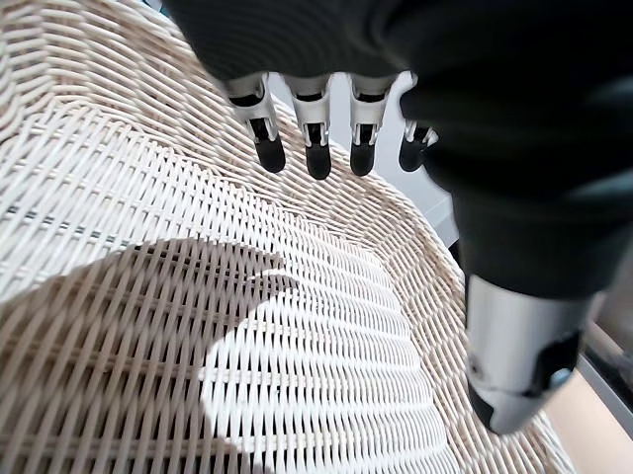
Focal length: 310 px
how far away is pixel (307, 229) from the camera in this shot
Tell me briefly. Maybe 10.1 inches.
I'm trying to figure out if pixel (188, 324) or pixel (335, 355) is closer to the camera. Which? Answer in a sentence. I'd say pixel (188, 324).
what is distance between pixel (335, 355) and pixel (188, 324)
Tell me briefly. Best guess: 3.6 inches.
